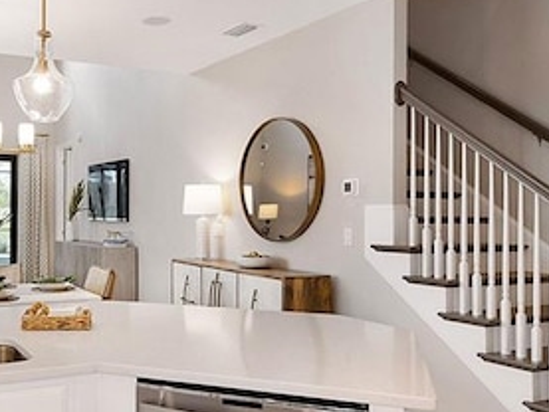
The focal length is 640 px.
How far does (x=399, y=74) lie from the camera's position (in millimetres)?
4174

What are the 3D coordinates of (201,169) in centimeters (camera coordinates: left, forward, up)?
(71, 610, 35)

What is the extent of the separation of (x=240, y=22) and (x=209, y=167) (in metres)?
1.67

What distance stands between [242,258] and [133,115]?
308 centimetres

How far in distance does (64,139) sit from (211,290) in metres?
5.50

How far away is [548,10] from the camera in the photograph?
15.6 feet

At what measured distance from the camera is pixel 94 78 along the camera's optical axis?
8.57 metres

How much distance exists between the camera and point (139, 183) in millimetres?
7296

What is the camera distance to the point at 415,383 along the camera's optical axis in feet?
5.83

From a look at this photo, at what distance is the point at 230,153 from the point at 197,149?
63 centimetres

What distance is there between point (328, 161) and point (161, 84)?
2923 millimetres

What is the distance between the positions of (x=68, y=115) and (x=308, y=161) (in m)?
6.02

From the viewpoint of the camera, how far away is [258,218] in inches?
203

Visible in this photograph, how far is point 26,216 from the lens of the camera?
940 centimetres

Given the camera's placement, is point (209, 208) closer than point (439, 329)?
No

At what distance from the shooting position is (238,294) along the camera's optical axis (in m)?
4.86

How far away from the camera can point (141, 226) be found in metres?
7.24

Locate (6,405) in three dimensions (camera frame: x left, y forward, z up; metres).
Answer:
(0.74, 1.67, -0.55)

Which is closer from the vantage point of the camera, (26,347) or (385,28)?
(26,347)

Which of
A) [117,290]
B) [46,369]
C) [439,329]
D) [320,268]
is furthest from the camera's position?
[117,290]

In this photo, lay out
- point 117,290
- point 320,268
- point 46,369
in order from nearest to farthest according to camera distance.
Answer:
point 46,369 < point 320,268 < point 117,290

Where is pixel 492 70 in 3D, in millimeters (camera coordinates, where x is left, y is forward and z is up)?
(-1564, 5122, 1006)
